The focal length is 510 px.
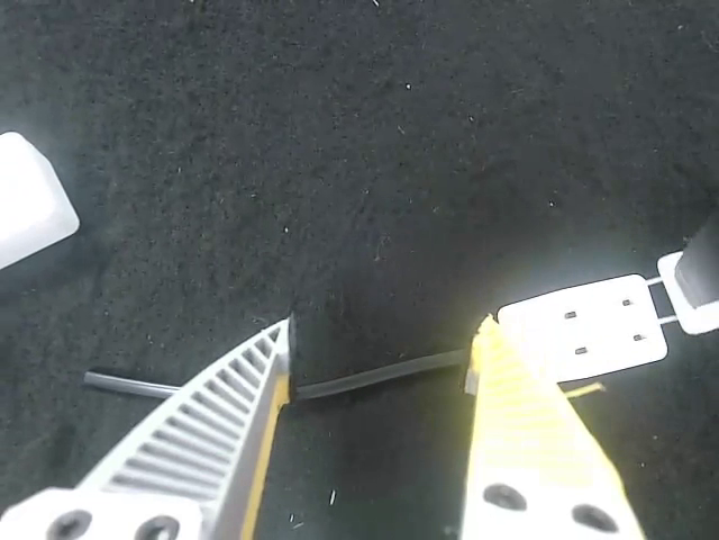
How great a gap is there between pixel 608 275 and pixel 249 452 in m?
0.164

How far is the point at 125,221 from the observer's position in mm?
175

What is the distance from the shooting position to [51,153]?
17.8cm

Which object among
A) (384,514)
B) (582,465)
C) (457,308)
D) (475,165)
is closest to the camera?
(582,465)

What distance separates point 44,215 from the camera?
0.153 metres

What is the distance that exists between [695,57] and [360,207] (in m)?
0.190

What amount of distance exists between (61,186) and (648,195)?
0.226 metres

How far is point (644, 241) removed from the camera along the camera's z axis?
20.9cm

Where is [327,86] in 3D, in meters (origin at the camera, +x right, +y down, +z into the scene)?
(-0.008, -0.071, 0.206)

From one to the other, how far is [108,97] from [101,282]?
71mm

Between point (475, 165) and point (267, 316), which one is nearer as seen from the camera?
point (267, 316)

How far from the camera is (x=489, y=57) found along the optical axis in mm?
225

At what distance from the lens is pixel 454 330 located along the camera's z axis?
0.601 feet

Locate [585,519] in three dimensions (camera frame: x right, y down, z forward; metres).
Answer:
(0.034, 0.036, 0.073)

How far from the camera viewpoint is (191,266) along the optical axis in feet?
0.570

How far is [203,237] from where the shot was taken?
0.177 m

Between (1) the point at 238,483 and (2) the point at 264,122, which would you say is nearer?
(1) the point at 238,483

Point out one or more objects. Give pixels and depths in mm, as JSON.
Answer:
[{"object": "block", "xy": [584, 326], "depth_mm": 171}]
